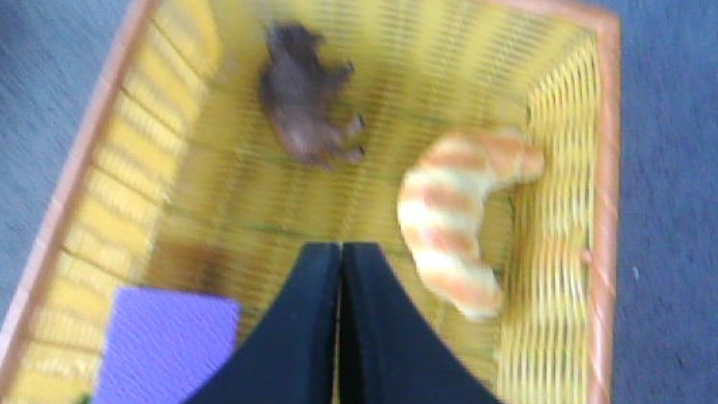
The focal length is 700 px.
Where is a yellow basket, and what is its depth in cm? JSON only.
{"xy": [181, 196], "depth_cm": 42.8}
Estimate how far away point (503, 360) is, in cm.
39.4
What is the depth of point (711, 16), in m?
0.509
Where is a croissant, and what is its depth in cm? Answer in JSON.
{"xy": [446, 189], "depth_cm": 39.7}
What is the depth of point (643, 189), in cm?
45.3
